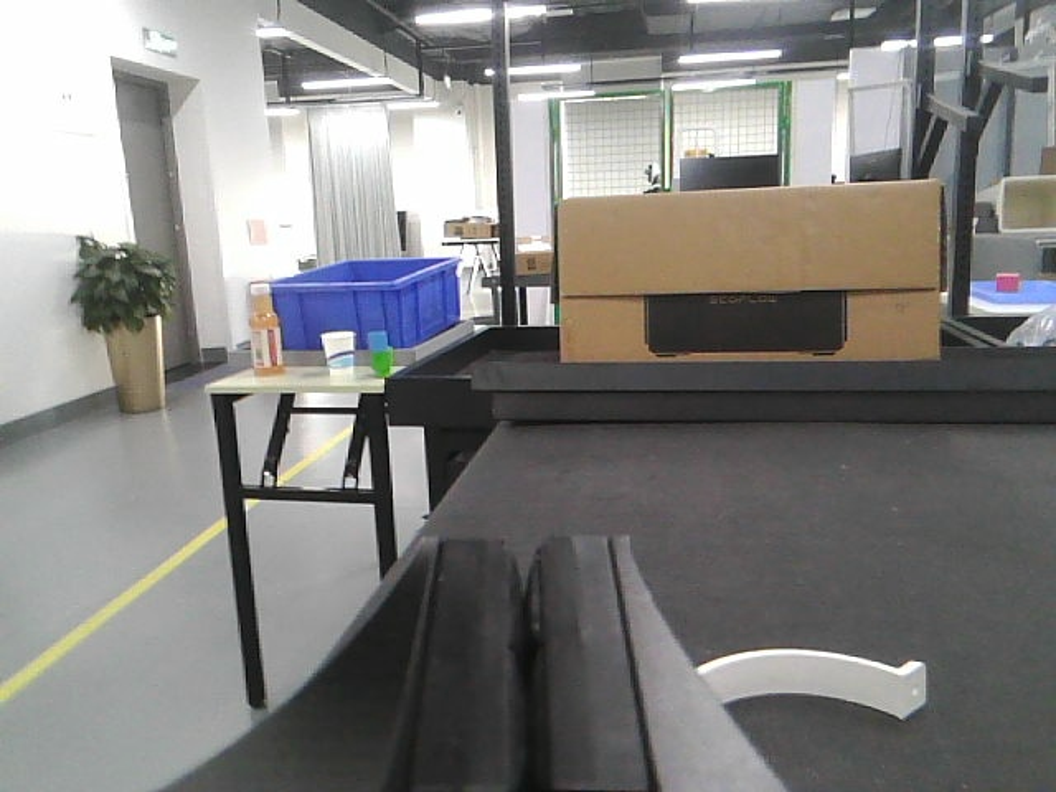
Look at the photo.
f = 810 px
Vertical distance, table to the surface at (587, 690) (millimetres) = 243
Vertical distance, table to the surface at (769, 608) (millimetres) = 0
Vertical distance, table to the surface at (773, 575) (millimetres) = 0
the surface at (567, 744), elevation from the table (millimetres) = 243
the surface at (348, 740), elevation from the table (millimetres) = 244
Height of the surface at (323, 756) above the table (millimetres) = 244
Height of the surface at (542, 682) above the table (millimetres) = 243
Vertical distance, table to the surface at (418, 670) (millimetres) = 244
